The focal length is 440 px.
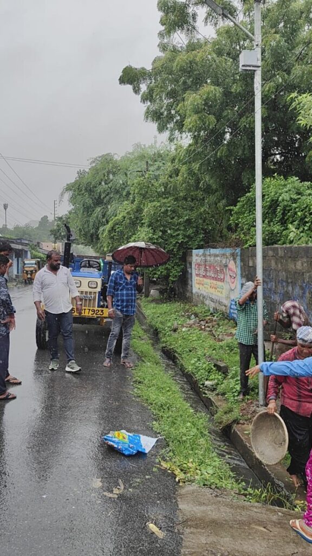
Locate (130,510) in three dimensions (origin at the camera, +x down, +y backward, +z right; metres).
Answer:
(1.79, -3.38, -0.20)

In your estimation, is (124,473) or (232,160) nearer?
(124,473)

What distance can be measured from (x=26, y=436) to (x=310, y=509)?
9.40ft

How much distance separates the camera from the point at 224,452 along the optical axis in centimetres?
529

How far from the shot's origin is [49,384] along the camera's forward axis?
6.53m

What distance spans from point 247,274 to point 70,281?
14.8 ft

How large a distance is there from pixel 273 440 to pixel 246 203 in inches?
283

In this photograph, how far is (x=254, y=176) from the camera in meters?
12.6

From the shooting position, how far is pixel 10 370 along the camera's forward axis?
7.45 metres

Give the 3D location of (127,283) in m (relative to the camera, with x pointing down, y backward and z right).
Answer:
(0.09, -7.70, -0.51)

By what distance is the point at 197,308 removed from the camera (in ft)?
45.8

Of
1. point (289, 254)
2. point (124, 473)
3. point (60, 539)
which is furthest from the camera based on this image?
point (289, 254)

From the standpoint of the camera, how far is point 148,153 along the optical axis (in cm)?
2872

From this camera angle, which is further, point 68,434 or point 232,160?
point 232,160

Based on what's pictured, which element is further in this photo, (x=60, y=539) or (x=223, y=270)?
(x=223, y=270)

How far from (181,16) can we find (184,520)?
14.3 meters

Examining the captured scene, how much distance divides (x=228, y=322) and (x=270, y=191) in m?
3.60

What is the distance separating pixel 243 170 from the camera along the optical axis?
13.1 metres

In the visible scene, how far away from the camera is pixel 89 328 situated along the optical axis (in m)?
12.5

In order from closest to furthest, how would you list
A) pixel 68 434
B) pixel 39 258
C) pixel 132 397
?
pixel 68 434, pixel 132 397, pixel 39 258

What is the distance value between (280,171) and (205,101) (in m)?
3.04

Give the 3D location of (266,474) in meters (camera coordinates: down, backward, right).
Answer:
(2.04, -4.55, 1.15)

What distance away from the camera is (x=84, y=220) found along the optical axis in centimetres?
3017
